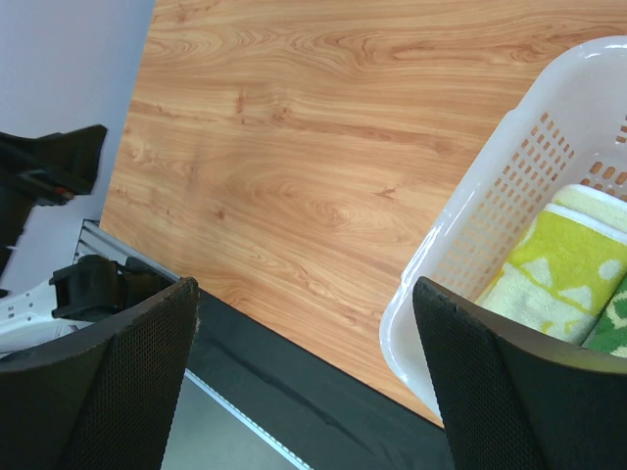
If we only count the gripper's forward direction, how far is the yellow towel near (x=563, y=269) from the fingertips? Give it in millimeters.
Still 68 mm.
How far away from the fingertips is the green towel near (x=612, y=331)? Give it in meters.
Estimated at 0.233 m.
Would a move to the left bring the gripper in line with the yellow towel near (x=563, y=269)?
no
